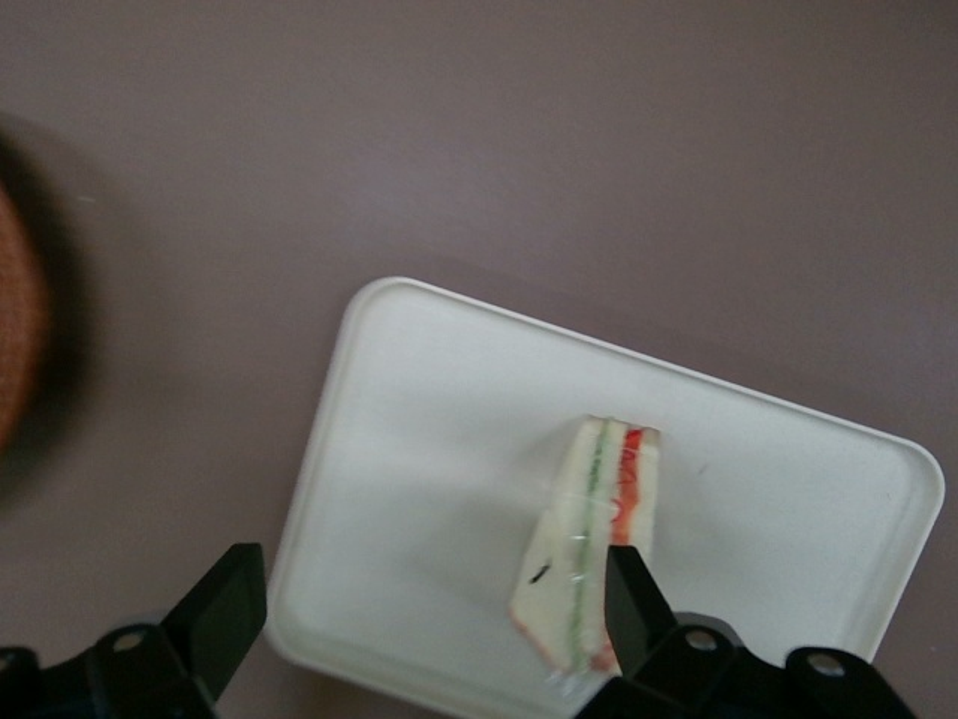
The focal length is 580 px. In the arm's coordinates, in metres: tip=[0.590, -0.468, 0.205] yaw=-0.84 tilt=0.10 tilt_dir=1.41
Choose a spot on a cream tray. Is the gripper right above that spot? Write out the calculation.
Cream tray: pixel (449, 435)
Going straight down, the gripper lands at: (483, 422)
Offset right in the image ≈ -0.021 m
Offset up in the image ≈ -0.008 m
Image right, in the arm's axes = (cos(yaw), sin(yaw)) = (cos(-0.84), sin(-0.84)) = (0.667, -0.745)
Image up, in the arm's axes = (-sin(yaw), cos(yaw)) = (0.745, 0.667)
Move = offset right × image right + offset up × image up = -0.021 × (0.667, -0.745) + (-0.008) × (0.745, 0.667) = (-0.020, 0.010) m
Goal = tip + move = (0.590, -0.468) + (-0.020, 0.010) = (0.570, -0.458) m
Distance to move = √((-0.020)² + 0.010²) = 0.022 m
Lined up (within 0.02 m)? 0.022 ≥ 0.02, so no
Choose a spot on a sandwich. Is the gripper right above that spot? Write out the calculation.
Sandwich: pixel (592, 539)
Going straight down, the gripper lands at: (483, 422)
Offset right in the image ≈ 0.061 m
Offset up in the image ≈ -0.052 m
Image right, in the arm's axes = (cos(yaw), sin(yaw)) = (cos(-0.84), sin(-0.84)) = (0.667, -0.745)
Image up, in the arm's axes = (-sin(yaw), cos(yaw)) = (0.745, 0.667)
Move = offset right × image right + offset up × image up = 0.061 × (0.667, -0.745) + (-0.052) × (0.745, 0.667) = (0.002, -0.080) m
Goal = tip + move = (0.590, -0.468) + (0.002, -0.080) = (0.592, -0.548) m
Distance to move = √(0.002² + (-0.080)²) = 0.080 m
Lined up (within 0.02 m)? 0.080 ≥ 0.02, so no
